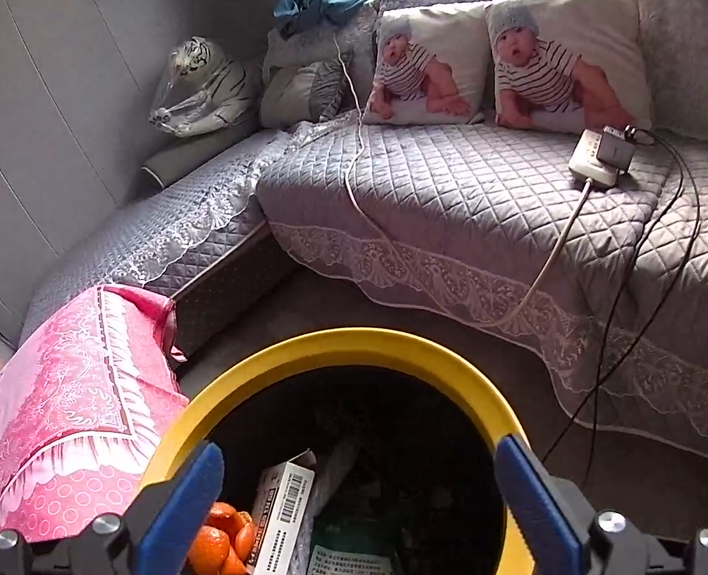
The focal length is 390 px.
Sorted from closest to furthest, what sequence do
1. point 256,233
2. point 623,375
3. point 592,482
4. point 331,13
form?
point 623,375 < point 592,482 < point 256,233 < point 331,13

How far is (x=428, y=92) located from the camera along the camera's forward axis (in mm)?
925

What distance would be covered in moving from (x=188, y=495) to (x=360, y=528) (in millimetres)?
244

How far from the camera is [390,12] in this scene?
3.357 ft

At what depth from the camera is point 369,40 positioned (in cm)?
123.7

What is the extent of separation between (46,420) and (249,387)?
0.25 meters

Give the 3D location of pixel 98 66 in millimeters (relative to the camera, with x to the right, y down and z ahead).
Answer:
(-1234, -1141, 1398)

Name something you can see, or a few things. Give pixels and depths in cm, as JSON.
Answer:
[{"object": "printed paper packet", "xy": [352, 574], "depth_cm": 25.1}, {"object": "trash bin", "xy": [289, 364], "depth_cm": 29.4}, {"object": "grey quilted corner sofa", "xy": [486, 210], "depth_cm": 54.8}, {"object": "barcode", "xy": [295, 489], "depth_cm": 26.4}, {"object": "white power strip", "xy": [588, 166], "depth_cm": 51.3}, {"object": "plastic-wrapped toy tiger", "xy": [199, 90], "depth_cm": 156.4}]

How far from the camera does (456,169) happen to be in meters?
0.68

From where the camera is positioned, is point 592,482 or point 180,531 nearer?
point 180,531

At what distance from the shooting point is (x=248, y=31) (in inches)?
71.74

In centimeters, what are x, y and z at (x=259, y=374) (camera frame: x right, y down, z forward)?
(-7.4, 6.7, 29.4)

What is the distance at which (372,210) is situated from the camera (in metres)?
0.73

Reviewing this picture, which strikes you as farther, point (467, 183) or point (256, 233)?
point (256, 233)

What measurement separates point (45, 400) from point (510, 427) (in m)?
0.46

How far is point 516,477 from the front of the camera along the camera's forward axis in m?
0.09

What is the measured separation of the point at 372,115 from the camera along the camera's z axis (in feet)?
3.59

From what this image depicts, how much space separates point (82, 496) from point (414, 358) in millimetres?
290
